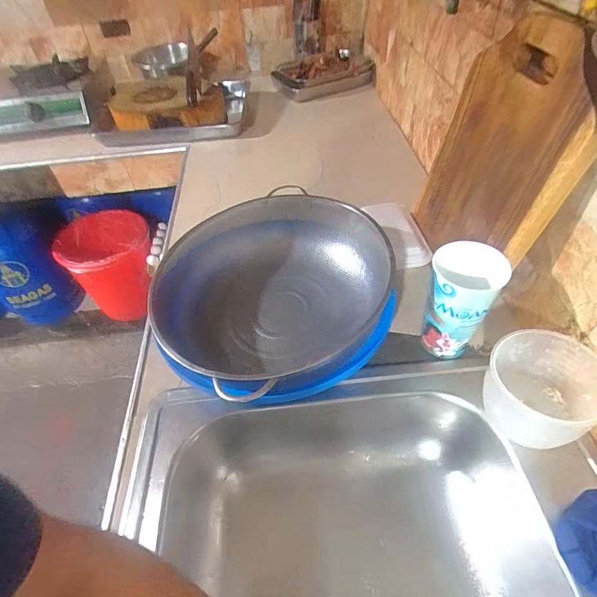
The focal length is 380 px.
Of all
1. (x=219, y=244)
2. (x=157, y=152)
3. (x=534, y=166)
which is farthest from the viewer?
(x=157, y=152)

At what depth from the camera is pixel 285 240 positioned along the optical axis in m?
0.664

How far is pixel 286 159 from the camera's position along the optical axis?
1089mm

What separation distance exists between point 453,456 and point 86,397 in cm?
146.6

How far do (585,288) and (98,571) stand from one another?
0.556 metres

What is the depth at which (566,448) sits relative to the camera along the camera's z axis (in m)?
0.449

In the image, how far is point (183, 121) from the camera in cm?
105.9

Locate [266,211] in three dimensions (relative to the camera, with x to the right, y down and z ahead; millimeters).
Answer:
(-56, -153, 662)

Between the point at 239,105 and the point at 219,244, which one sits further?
the point at 239,105

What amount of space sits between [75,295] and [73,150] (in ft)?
2.145

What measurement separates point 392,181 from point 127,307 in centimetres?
112.3

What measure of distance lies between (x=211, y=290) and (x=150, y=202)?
1.005m

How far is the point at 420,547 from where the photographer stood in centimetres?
50.4

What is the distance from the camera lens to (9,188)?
1.092 m

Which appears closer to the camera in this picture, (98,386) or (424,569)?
(424,569)

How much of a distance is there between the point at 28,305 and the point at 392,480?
5.113 ft

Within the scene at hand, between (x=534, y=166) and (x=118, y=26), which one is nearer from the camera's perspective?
(x=534, y=166)

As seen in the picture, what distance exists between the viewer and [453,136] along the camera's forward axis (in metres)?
0.595

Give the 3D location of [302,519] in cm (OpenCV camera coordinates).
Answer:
(0.6, 30.7, 52.2)

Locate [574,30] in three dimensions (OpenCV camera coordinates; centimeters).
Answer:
(27.6, -26.8, 37.5)

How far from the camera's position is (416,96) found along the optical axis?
0.908 m

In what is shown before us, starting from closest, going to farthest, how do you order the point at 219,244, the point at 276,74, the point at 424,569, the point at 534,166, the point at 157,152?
the point at 534,166 → the point at 424,569 → the point at 219,244 → the point at 157,152 → the point at 276,74

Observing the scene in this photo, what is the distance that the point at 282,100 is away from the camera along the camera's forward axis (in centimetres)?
134.3
